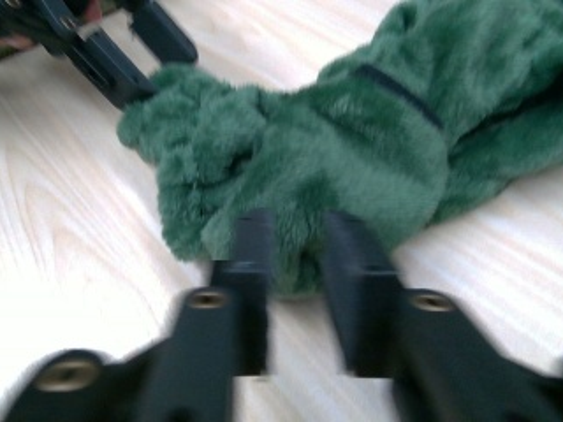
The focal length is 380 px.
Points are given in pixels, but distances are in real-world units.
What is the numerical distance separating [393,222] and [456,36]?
96 mm

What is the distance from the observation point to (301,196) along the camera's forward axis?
0.128 meters

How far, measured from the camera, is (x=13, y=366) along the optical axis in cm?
14.9

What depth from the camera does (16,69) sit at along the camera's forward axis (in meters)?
0.280

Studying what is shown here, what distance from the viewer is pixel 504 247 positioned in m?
0.174

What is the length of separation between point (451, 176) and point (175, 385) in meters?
0.164

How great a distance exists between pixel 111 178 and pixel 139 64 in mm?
110

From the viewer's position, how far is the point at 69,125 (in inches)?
9.28

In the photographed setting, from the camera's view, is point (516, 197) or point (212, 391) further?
point (516, 197)

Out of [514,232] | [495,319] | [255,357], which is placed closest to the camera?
[255,357]

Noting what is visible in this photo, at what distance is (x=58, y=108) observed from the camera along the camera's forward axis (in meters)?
0.248

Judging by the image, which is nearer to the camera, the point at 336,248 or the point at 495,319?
the point at 336,248

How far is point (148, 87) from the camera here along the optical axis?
0.184 m

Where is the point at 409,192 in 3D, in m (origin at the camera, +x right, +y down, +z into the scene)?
(0.051, -0.007, 0.156)

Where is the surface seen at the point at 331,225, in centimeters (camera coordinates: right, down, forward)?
(1.2, 0.4, 9.3)

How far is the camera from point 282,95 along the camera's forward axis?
0.533 feet

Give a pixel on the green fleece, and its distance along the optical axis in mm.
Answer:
(379, 132), 154 mm

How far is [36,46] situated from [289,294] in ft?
0.992
